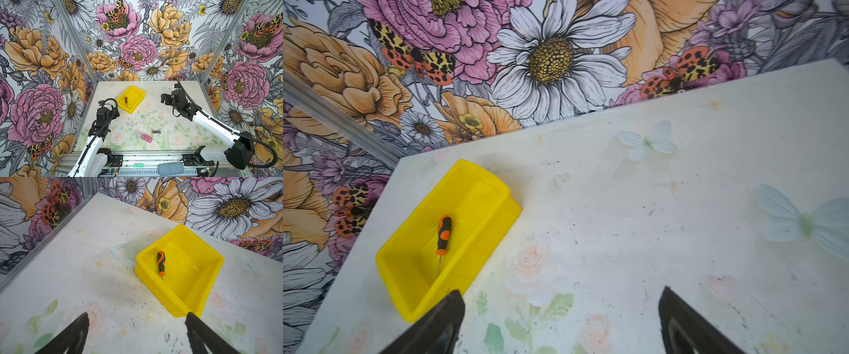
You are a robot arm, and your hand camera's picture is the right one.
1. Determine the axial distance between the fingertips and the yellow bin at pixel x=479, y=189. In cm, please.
36.5 cm
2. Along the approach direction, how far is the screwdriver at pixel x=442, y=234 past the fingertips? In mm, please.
271 mm
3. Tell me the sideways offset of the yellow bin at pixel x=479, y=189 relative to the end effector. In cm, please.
left: 19.2 cm
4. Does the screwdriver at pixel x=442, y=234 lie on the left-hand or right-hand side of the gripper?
left
